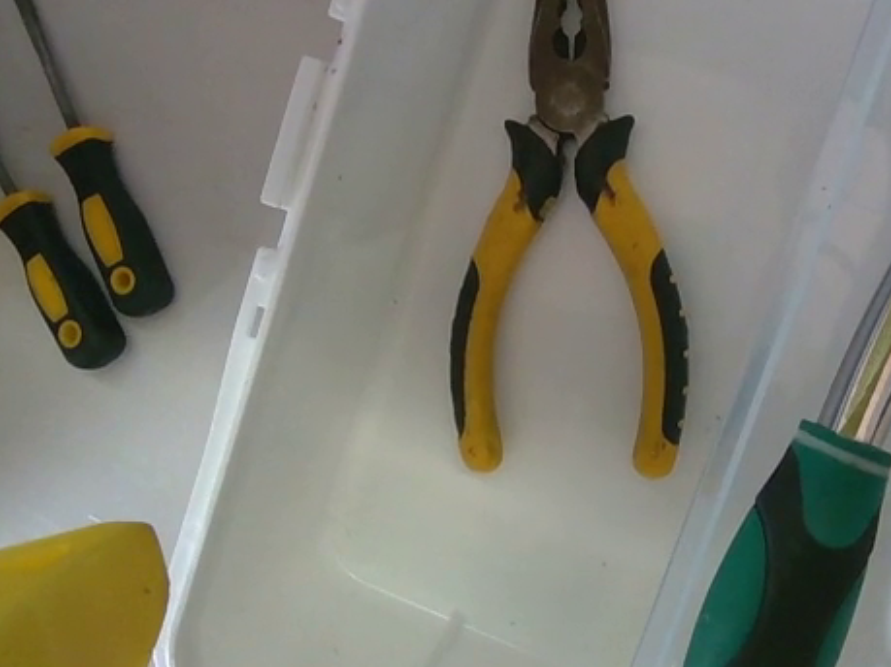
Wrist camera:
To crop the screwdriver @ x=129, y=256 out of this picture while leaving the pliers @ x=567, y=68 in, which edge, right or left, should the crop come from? left
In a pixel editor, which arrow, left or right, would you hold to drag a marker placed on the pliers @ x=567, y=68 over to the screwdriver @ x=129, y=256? left
